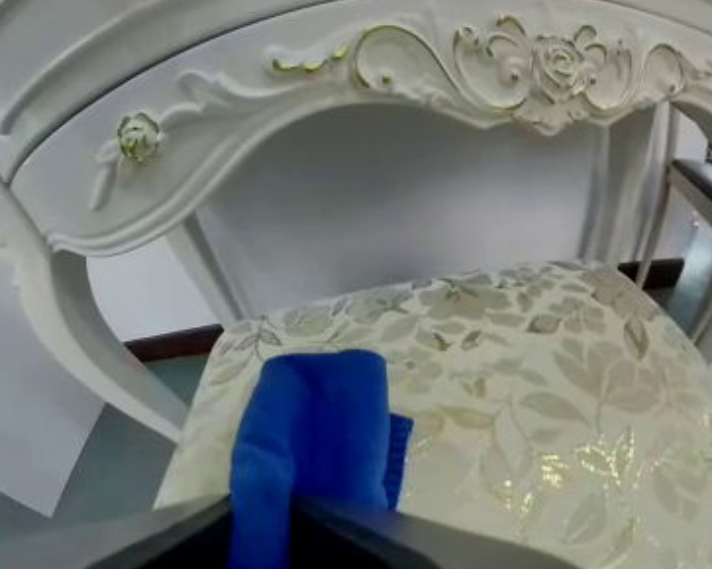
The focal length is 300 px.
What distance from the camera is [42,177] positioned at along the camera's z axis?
0.131m

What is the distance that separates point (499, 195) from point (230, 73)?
25.40 inches

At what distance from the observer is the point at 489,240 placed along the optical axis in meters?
0.719

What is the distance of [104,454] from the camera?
0.517m

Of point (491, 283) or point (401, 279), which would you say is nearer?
point (491, 283)

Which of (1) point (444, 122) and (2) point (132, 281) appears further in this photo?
(2) point (132, 281)

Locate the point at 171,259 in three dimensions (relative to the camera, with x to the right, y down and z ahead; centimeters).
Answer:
(-44.7, -7.8, 64.7)

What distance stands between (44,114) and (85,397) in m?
0.901

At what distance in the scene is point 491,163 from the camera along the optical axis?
2.051 feet

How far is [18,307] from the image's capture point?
0.459m

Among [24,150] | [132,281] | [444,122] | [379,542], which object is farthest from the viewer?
[132,281]

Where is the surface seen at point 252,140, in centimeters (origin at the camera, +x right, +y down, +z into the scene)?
(-5.5, -8.6, 16.2)

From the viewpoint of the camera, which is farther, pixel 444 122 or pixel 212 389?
pixel 444 122

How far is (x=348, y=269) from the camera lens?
0.726 meters

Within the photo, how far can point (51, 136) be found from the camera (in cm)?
11.9

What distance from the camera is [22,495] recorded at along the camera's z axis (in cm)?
29.7

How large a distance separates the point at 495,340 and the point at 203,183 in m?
0.190

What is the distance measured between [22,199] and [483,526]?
1.184 feet

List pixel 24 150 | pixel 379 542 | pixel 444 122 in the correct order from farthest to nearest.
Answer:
pixel 444 122, pixel 24 150, pixel 379 542

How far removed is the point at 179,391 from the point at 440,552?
2.793ft

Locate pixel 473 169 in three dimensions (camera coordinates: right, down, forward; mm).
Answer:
(246, -237, 628)

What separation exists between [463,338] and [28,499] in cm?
97.6

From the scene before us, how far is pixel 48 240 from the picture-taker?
0.174 m
